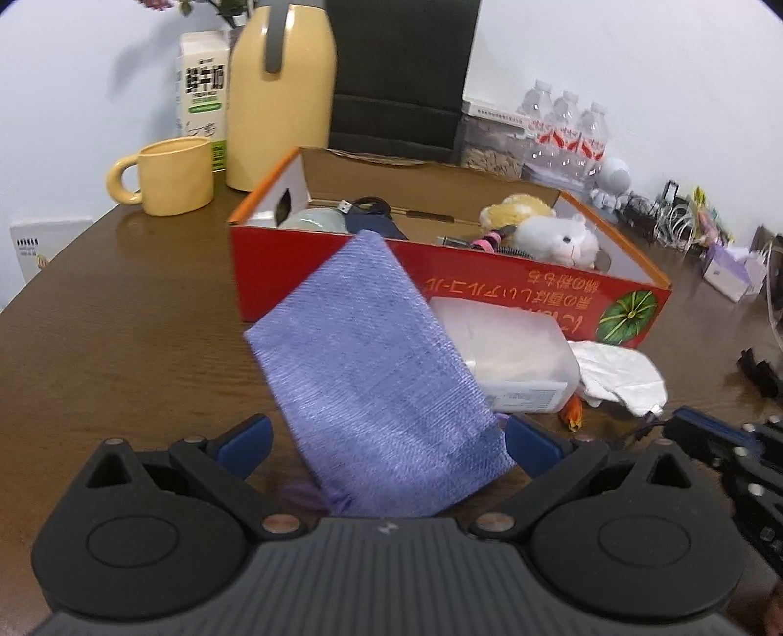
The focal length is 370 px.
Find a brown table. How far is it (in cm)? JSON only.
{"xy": [122, 352], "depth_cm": 19.1}
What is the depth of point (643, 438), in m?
0.19
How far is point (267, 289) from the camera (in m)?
0.21
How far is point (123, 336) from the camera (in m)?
0.20
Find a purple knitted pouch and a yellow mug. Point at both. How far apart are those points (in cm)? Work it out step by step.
Purple knitted pouch: pixel (377, 372), depth ≈ 17.7 cm
Yellow mug: pixel (171, 176), depth ≈ 32.3 cm
Offset in the image plane ≈ 29.8 cm
Depth offset = 32.3 - 17.7 = 14.6 cm
Straight-line distance = √(offset in the image plane² + depth offset²) = √(29.8² + 14.6²) = 33.2 cm
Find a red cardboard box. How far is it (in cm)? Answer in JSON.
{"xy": [489, 293], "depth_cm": 22.2}
